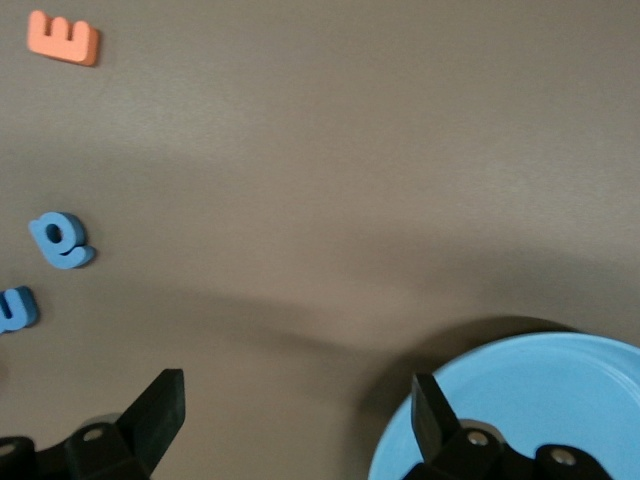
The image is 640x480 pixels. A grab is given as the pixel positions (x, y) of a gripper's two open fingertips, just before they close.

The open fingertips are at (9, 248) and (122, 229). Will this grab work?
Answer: Yes

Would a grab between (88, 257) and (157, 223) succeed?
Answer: No

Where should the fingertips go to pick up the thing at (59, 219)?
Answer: [[31, 255], [99, 224]]

